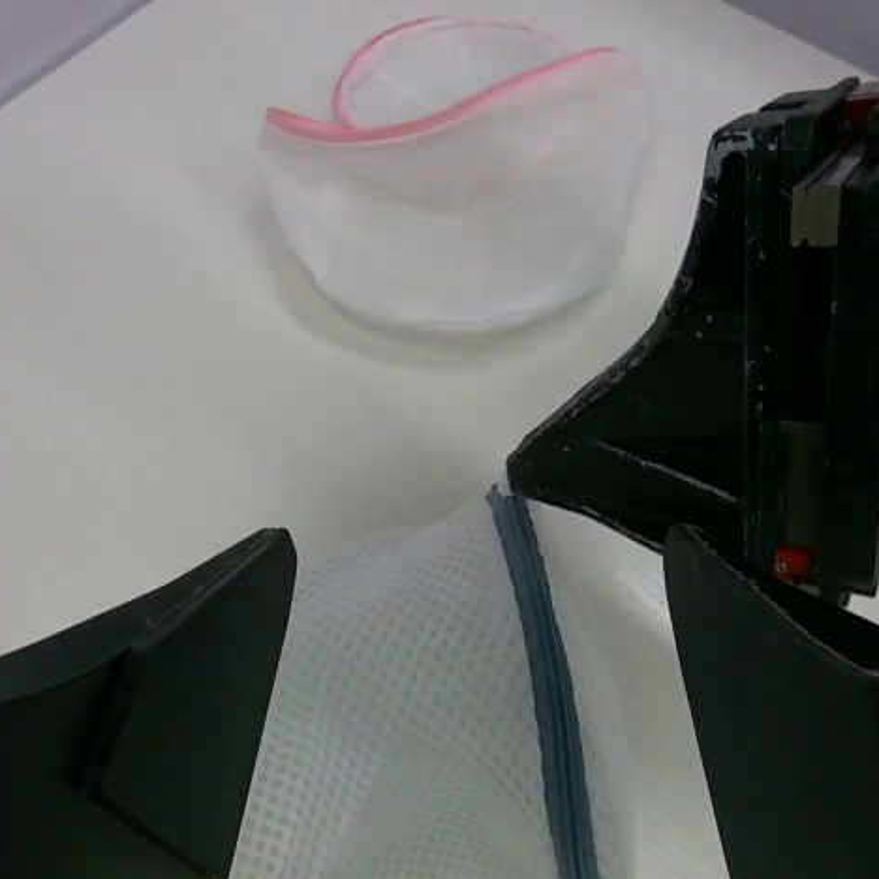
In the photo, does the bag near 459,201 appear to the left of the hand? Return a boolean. True
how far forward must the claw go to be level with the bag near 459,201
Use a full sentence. Ignoring sideways offset, the bag near 459,201 is ahead of the fingertips along the gripper's axis by 277 millimetres.
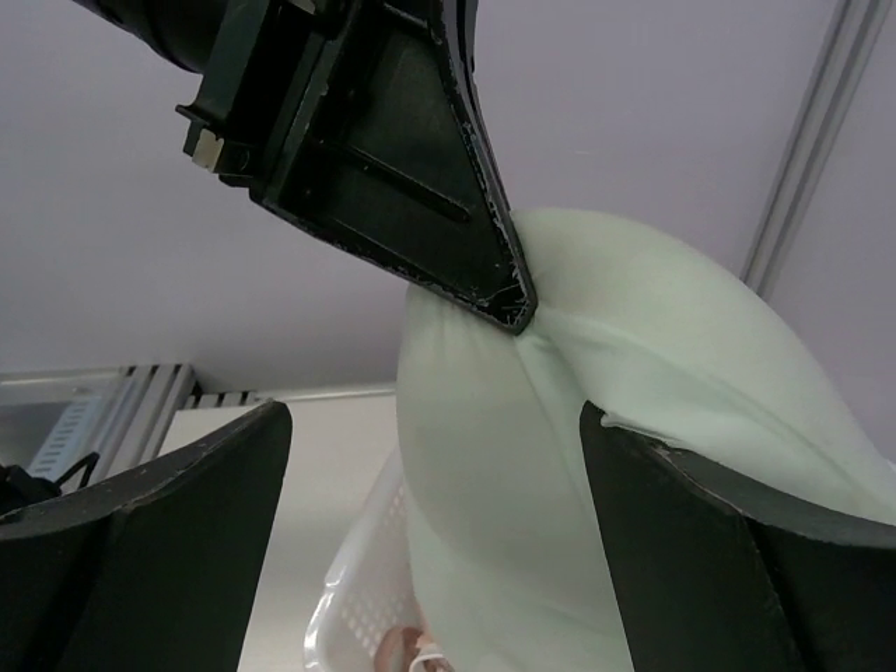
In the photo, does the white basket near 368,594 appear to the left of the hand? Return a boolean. True
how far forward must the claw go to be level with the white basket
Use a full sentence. Ignoring sideways offset, the white basket is ahead of the fingertips along the gripper's axis by 35 millimetres.
